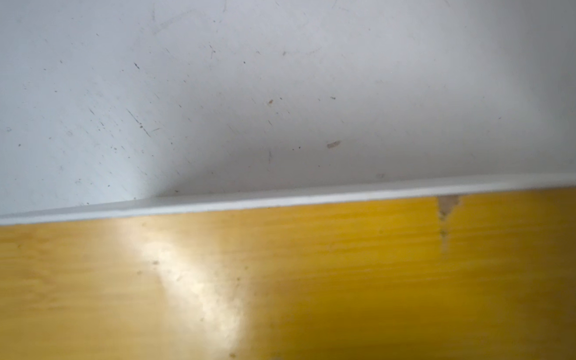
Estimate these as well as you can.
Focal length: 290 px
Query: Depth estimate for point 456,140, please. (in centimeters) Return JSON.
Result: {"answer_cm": 14.5}
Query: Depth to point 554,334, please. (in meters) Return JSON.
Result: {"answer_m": 0.058}
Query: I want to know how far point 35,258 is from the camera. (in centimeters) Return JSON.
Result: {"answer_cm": 8.0}
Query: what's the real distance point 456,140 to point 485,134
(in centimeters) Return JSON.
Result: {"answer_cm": 1.5}
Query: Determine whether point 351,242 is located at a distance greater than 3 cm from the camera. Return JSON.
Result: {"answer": true}
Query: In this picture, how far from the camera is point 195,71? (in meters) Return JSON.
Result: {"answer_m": 0.168}
